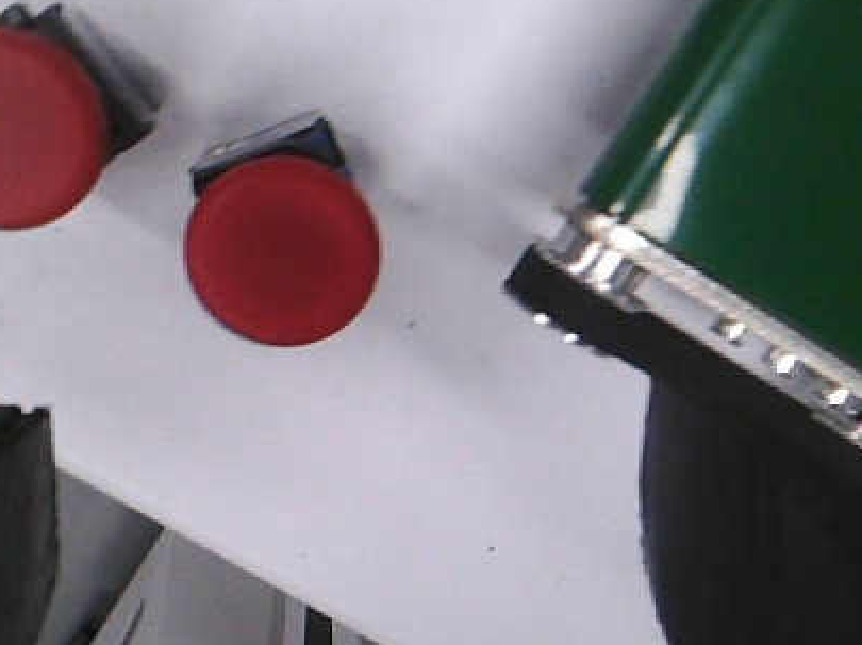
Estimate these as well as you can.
the large matte red button seen at (282, 237) grasp width ... 0.037 m
camera range to the large matte red button seen at (282, 237) ... 0.198 m
